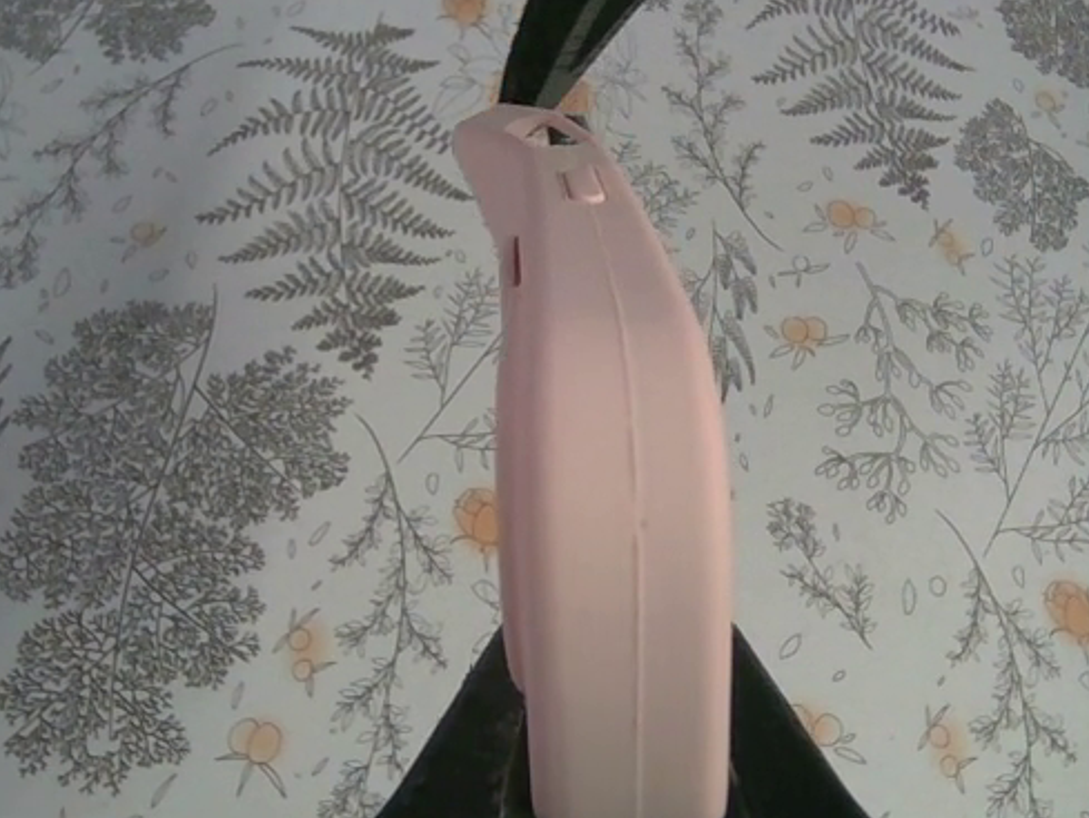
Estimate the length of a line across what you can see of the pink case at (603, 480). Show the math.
True size ≈ 1.5 cm
Edge pixels: (497, 491), (728, 468)
Apparent size = sqrt((728 - 497)^2 + (491 - 468)^2) = 232 px
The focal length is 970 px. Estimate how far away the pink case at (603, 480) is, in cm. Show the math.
Depth = focal length * true size / apparent size = 970 * 1.5 / 232 = 6.3 cm
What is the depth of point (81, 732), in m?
0.277
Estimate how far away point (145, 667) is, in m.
0.286
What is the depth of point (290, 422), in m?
0.323
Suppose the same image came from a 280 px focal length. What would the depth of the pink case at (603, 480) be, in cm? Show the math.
Depth = focal length * true size / apparent size = 280 * 1.5 / 232 = 1.8 cm
